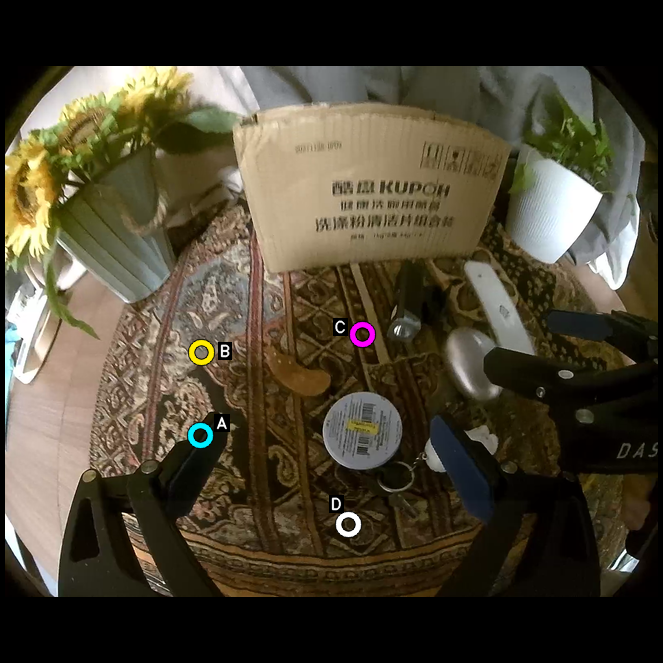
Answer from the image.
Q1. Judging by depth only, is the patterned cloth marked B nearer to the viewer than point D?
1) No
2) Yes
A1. 1

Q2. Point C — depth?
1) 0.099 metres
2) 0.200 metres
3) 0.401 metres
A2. 2

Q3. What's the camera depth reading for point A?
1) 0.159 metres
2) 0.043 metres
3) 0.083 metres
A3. 3

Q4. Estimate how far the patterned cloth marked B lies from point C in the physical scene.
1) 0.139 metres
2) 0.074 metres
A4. 1

